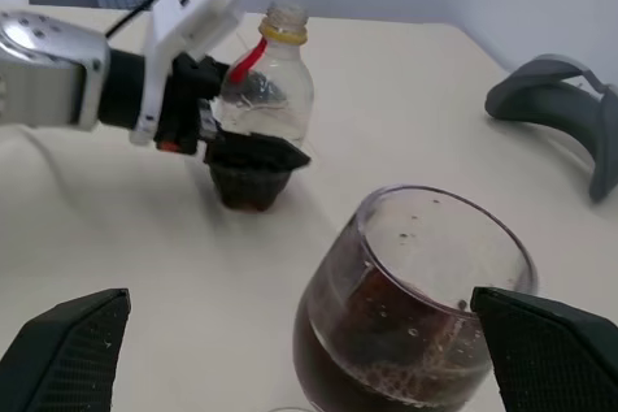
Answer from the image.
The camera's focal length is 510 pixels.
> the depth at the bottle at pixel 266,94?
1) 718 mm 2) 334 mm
2
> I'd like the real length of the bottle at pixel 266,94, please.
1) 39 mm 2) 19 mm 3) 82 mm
3
